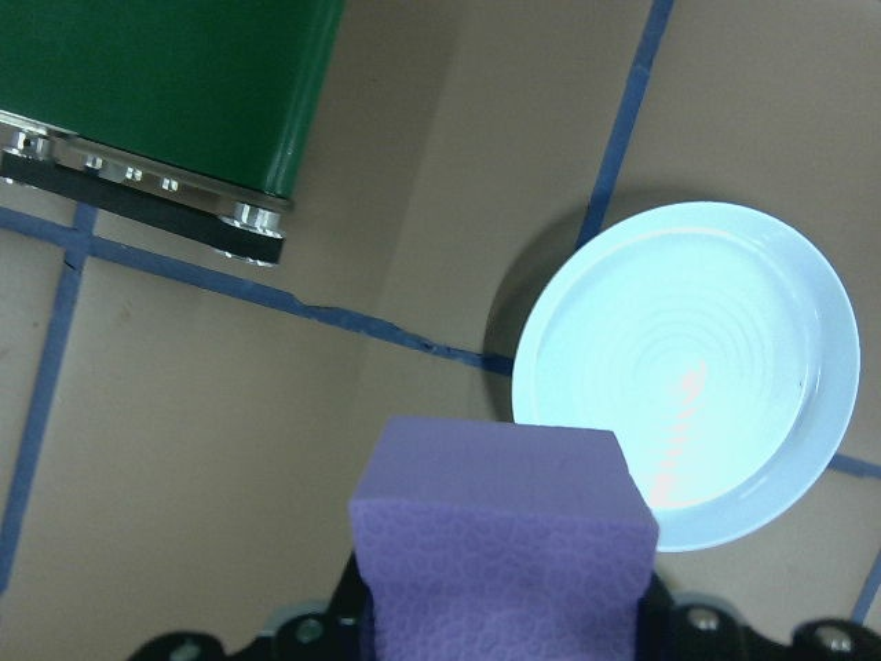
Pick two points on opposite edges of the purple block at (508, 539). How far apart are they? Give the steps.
Actual span ≈ 5.9 cm
Opposite edges: (355, 539), (655, 539)
Span in pixels = 655 - 355 = 300 px
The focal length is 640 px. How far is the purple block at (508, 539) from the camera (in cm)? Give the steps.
Depth = focal length * actual span / span in pixels = 640 * 5.9 / 300 = 12.6 cm
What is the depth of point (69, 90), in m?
0.23
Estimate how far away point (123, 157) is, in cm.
23.5
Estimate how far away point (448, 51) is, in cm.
30.6
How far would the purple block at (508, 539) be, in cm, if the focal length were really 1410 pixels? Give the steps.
Depth = focal length * actual span / span in pixels = 1410 * 5.9 / 300 = 27.7 cm
